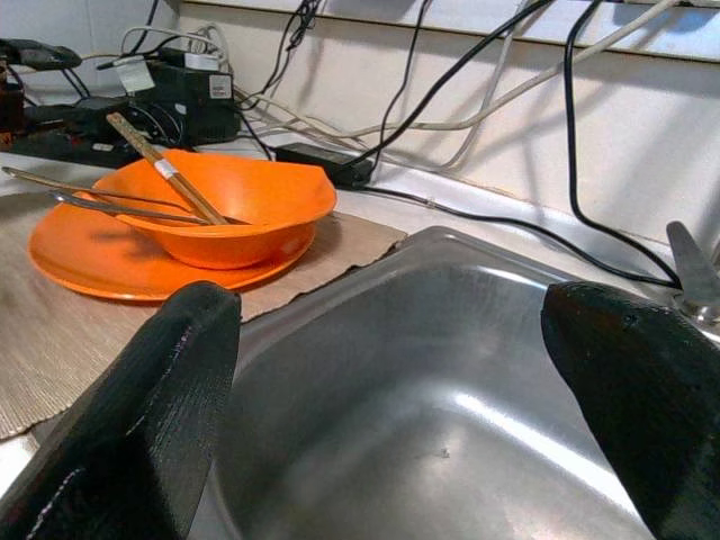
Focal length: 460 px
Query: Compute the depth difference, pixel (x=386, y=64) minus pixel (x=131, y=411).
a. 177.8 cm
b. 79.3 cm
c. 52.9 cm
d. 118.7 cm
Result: c
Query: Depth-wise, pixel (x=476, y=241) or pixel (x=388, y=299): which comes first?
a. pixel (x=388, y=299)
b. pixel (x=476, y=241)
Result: a
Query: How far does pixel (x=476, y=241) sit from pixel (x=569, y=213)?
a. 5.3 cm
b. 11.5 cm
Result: b
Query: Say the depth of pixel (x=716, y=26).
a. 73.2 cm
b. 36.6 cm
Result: b
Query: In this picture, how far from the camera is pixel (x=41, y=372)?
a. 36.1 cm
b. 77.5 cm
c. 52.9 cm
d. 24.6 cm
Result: d
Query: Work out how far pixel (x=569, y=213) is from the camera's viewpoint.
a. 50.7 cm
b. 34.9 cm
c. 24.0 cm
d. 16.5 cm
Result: a
